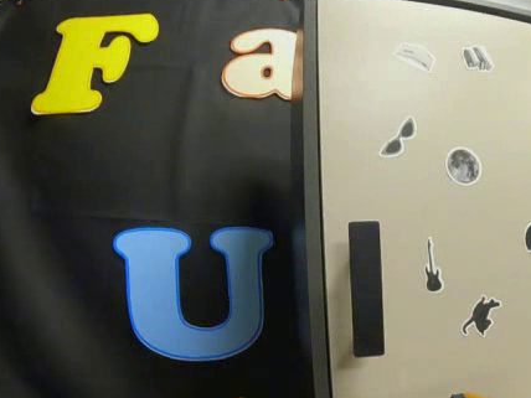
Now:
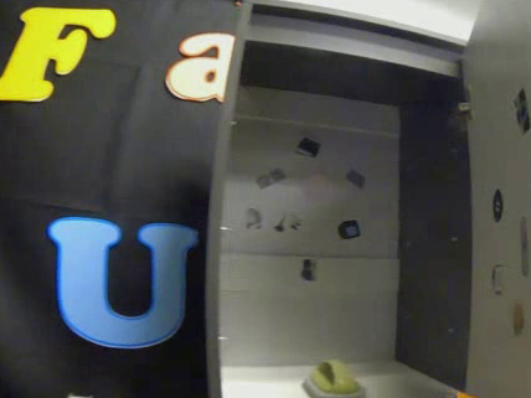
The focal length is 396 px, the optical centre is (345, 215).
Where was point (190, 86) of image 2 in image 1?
[247, 83]
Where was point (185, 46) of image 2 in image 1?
[236, 44]
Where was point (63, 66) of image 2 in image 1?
[110, 74]
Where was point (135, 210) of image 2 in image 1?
[204, 215]
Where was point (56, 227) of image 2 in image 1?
[120, 240]
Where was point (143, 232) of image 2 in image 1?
[214, 238]
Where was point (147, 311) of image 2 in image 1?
[224, 321]
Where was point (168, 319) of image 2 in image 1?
[247, 327]
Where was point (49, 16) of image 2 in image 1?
[86, 26]
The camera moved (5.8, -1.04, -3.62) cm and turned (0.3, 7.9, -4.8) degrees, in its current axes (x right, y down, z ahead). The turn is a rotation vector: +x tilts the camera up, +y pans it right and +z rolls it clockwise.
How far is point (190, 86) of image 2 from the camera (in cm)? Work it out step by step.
Match in image 1: (247, 83)
Lens distortion: too large to triangulate
Depth by eye ≈ 84.6 cm
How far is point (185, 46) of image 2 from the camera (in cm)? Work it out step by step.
Match in image 1: (236, 44)
Lens distortion: too large to triangulate
Depth by eye ≈ 84.1 cm
